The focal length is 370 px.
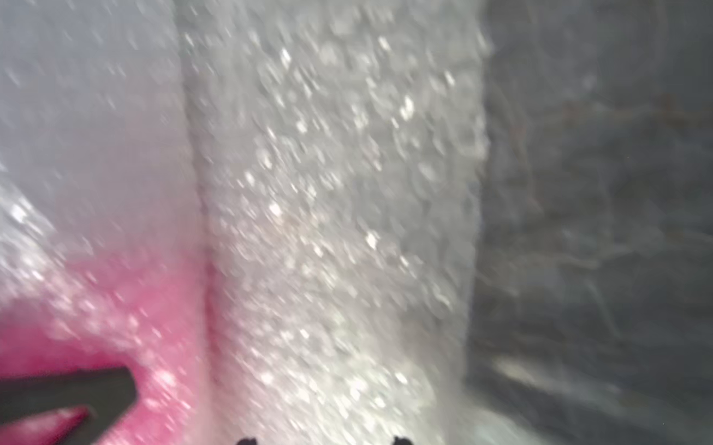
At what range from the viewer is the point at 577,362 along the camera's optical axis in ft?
0.29

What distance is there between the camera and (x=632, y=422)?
86 millimetres

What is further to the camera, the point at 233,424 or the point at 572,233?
the point at 233,424

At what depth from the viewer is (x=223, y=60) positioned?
0.423 ft

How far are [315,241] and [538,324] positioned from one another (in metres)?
0.07

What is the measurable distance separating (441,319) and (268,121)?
0.269 feet

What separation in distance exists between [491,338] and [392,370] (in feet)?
0.11

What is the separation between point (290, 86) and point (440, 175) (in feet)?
0.18

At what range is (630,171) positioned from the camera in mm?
80

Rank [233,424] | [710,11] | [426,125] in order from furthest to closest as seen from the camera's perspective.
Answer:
1. [233,424]
2. [426,125]
3. [710,11]

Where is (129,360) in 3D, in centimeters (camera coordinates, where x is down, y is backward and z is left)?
(5.1, -13.5, 9.1)

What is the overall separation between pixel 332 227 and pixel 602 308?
0.07 meters

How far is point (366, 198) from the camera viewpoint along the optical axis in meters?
0.11

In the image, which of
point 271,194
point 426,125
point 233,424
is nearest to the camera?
point 426,125

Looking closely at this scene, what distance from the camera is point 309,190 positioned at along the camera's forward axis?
4.86 inches

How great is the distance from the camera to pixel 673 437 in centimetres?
8.3

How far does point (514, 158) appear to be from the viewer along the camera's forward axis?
90 millimetres

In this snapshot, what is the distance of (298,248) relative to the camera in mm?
131

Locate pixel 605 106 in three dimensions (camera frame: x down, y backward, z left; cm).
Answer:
(-2.1, -8.0, -4.8)

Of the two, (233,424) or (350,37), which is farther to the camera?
(233,424)

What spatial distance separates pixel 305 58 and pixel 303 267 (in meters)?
0.06

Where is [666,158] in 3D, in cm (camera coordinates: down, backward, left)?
(-1.1, -7.6, -5.7)

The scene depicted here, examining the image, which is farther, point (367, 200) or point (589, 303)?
point (367, 200)
